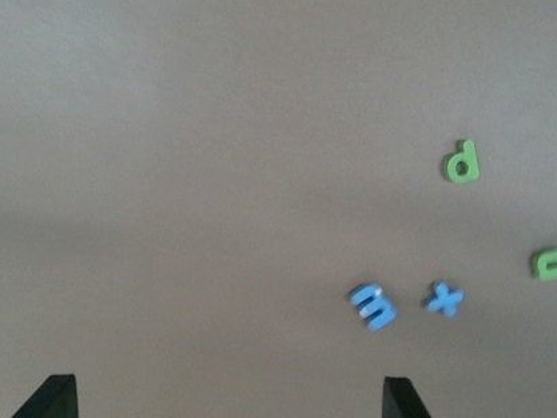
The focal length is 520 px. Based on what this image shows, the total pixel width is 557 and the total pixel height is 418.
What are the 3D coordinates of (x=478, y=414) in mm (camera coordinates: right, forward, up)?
(178, 463, -183)

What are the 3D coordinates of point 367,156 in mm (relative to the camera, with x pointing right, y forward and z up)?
(72, 420, 42)

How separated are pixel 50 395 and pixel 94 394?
35.2 centimetres

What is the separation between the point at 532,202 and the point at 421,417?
35.6cm

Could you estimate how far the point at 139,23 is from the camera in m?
0.396

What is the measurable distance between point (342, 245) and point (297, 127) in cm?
10.4

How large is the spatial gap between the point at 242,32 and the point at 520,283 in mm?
310

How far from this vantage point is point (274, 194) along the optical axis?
0.423 meters

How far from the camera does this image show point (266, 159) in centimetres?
41.8

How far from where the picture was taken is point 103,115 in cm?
40.7

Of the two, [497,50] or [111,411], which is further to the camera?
[111,411]

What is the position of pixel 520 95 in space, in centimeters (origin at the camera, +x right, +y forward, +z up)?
(19.2, 41.6, 9.0)

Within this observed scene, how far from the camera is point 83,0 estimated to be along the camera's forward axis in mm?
392

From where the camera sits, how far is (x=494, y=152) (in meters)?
0.423

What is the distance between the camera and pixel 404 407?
0.427 feet

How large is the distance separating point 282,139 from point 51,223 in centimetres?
20.2

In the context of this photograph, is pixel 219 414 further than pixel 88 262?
Yes

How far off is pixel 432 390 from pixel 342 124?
24.6cm

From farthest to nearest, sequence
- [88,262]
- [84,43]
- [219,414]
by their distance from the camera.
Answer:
[219,414], [88,262], [84,43]

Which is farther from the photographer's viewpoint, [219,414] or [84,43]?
[219,414]

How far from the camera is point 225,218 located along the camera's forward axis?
42.5 cm

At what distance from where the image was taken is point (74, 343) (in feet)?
1.442

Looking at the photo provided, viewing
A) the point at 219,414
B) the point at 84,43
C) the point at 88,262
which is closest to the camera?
the point at 84,43
